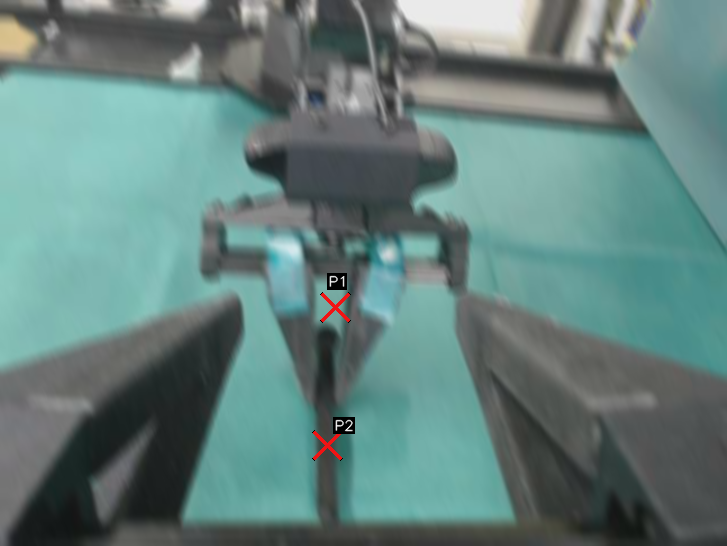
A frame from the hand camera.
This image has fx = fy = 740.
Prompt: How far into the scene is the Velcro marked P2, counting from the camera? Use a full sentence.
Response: From the look of it, the Velcro marked P2 is 41.6 centimetres from the camera.

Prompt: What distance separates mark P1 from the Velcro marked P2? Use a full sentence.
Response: In the real scene, mark P1 and the Velcro marked P2 are separated by 13.1 centimetres, point to point.

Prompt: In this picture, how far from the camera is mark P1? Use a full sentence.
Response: From the viewpoint of this photo, mark P1 is 52.4 centimetres away.

